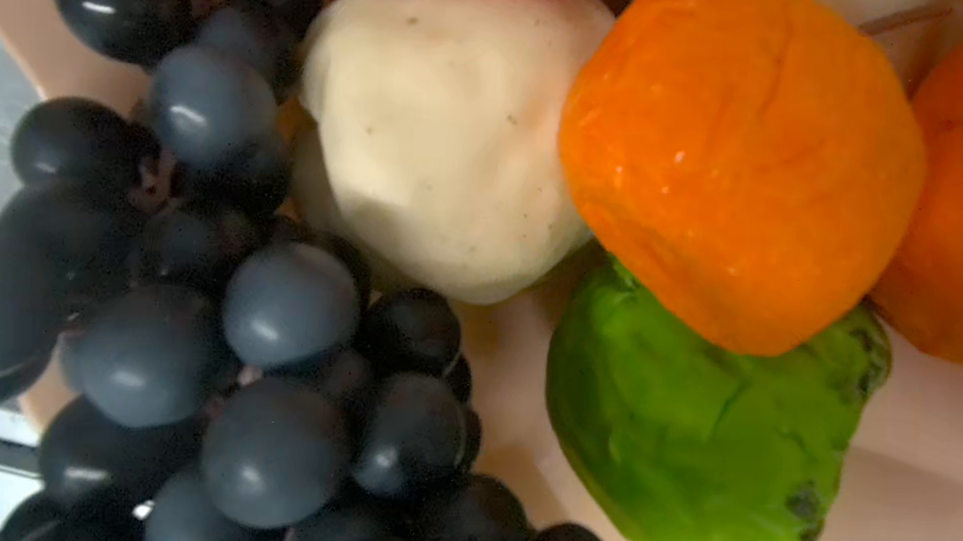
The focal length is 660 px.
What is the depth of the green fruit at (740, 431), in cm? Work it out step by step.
True size ≈ 5.6 cm
Edges: (546, 394), (846, 452)
Size in pixels = √((846 − 546)² + (452 − 394)²) = 306 px
Depth = focal length × true size / size in pixels = 660 × 5.6 / 306 = 12.1 cm
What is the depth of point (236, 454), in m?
0.087
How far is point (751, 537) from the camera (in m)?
0.117
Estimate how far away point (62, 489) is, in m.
0.094
